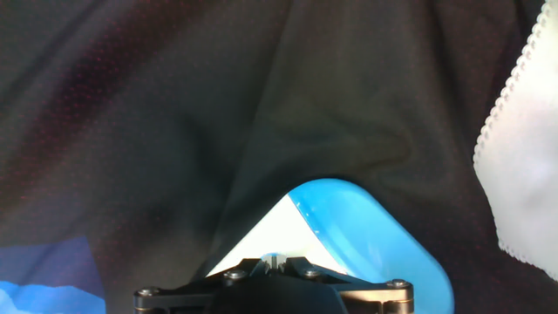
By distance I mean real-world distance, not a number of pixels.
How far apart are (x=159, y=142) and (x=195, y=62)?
0.06 metres

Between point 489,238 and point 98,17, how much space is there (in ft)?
1.07

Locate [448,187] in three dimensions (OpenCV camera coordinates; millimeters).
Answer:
(124, 25, 295)

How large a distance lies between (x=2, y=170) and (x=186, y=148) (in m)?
0.13

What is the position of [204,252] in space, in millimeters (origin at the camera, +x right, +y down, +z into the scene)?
(-56, 72, 286)

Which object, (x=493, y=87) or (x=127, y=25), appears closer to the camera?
(x=127, y=25)

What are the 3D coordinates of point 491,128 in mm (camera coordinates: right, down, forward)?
(158, -19, 299)

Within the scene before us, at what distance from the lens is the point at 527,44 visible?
28.6cm

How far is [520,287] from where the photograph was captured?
298 millimetres

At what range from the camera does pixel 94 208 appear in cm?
27.9

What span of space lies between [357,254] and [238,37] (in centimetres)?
17.7

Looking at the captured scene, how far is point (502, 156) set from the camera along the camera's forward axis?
296mm

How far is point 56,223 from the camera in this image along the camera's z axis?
0.907ft

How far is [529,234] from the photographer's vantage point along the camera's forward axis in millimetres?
289

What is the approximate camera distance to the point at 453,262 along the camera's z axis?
296 mm

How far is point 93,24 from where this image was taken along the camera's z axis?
0.28m

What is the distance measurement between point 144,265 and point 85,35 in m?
0.17

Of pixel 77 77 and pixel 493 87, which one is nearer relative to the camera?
pixel 77 77

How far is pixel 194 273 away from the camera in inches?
11.20

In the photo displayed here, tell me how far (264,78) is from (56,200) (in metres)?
0.17
